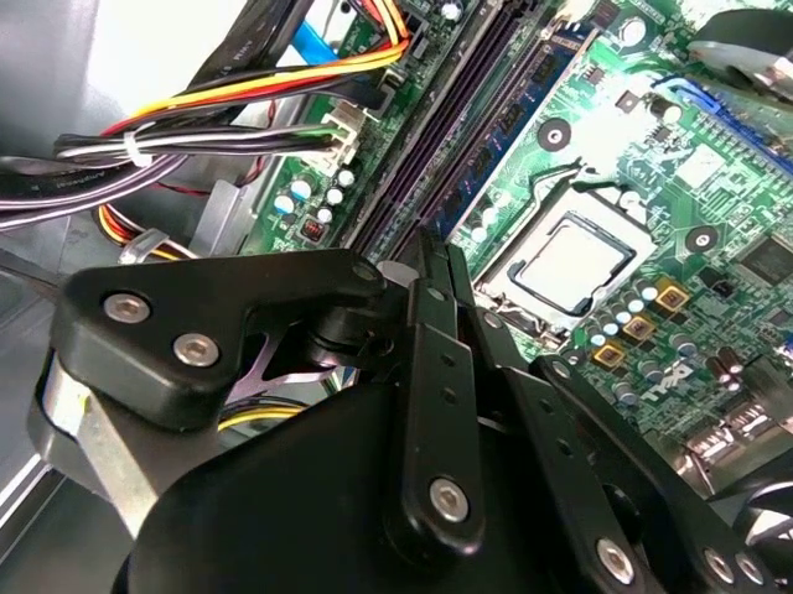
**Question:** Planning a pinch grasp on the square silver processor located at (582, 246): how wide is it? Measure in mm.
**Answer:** 55 mm

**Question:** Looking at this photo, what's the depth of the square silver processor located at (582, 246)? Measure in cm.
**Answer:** 19.2 cm

